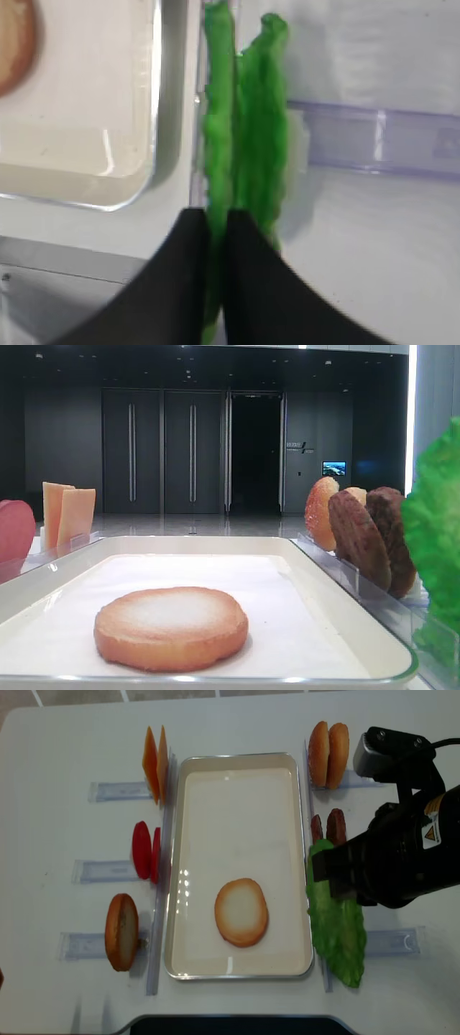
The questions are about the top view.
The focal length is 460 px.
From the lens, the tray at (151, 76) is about 9.5 in away.
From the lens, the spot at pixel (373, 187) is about 9.7 in away.
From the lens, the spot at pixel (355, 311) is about 10.5 in away.
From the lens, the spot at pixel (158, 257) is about 3.7 in away.
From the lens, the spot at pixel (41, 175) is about 10.2 in away.
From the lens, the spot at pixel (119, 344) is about 2.5 in away.
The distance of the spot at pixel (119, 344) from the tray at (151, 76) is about 7.7 in.
